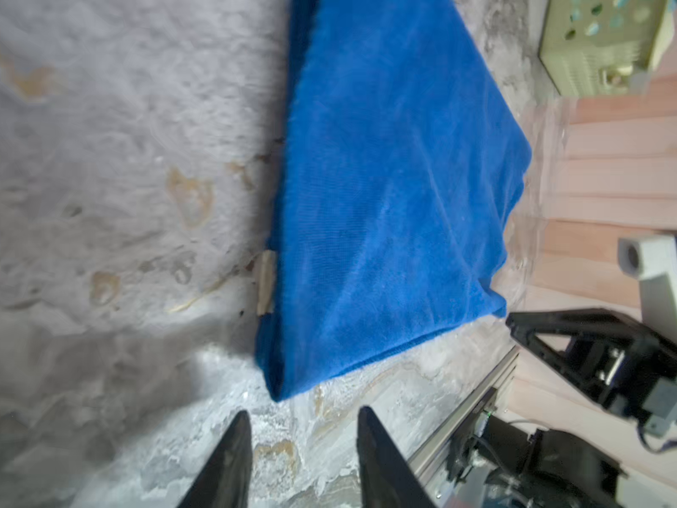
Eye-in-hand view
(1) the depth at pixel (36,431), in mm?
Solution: Around 62 millimeters.
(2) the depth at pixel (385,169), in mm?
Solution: Around 135 millimeters.
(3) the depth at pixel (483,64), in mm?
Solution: Around 197 millimeters.
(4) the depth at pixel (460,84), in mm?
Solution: Around 177 millimeters.
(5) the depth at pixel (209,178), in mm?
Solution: Around 86 millimeters.
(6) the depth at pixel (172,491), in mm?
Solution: Around 95 millimeters.
